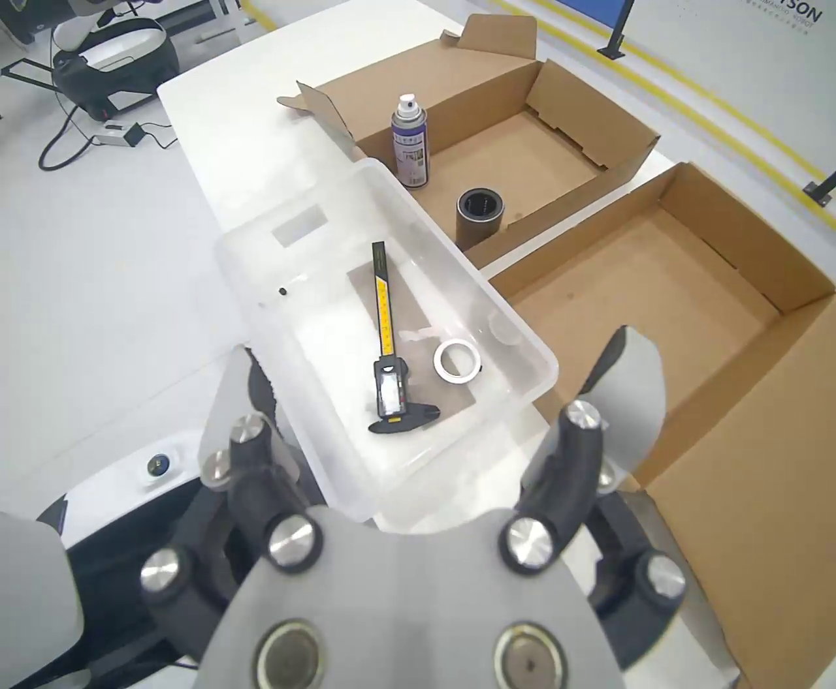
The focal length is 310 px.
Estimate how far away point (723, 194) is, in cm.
33.5
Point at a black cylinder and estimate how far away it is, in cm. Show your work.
Position in the image: (477, 214)
Edges: (480, 187), (480, 243)
Size in the image = 243 − 187 = 56 px
True size ≈ 6.1 cm
Depth = focal length × true size ÷ size in the image = 310 × 6.1 ÷ 56 = 33.8 cm
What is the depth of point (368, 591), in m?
0.05
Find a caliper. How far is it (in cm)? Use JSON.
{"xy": [387, 340], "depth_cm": 34.8}
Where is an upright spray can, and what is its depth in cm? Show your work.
Position in the image: (411, 140)
Edges: (408, 94), (412, 188)
Size in the image = √((412 − 408)² + (188 − 94)²) = 94 px
True size ≈ 11.2 cm
Depth = focal length × true size ÷ size in the image = 310 × 11.2 ÷ 94 = 36.9 cm
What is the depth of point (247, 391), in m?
0.09
